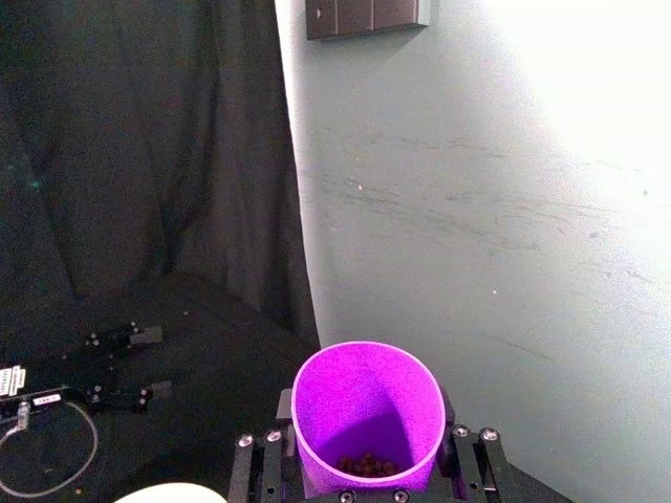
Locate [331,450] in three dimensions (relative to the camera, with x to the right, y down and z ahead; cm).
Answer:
(-0.1, 8.1, 16.8)

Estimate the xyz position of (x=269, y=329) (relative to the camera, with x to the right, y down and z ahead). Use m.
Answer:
(-0.109, 0.130, 0.694)

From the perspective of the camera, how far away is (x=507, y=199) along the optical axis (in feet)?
2.163

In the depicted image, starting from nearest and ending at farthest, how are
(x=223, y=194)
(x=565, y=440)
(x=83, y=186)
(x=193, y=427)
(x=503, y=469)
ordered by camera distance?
(x=503, y=469)
(x=193, y=427)
(x=565, y=440)
(x=83, y=186)
(x=223, y=194)

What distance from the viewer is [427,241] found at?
2.603 ft

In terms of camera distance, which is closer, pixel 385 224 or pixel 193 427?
pixel 193 427

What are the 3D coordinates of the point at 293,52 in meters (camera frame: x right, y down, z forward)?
(-0.092, -0.440, 0.906)

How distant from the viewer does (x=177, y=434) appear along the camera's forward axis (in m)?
0.495

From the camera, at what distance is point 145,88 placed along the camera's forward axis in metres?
0.773

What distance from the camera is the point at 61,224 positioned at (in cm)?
75.5

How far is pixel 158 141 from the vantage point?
32.12 inches

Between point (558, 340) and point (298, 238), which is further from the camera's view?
point (298, 238)

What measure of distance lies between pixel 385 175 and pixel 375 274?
0.729 ft

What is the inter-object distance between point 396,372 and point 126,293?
79.8 cm

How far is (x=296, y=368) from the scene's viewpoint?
0.600 meters

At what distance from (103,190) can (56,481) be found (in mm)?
524

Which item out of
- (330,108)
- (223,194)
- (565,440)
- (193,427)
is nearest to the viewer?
(193,427)

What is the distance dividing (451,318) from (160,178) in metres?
0.648

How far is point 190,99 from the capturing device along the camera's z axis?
82.9 centimetres

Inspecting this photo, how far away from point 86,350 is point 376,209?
585mm

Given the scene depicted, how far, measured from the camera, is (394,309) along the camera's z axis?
0.905 metres

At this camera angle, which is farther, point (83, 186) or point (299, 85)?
point (299, 85)

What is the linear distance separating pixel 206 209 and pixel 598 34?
767 millimetres
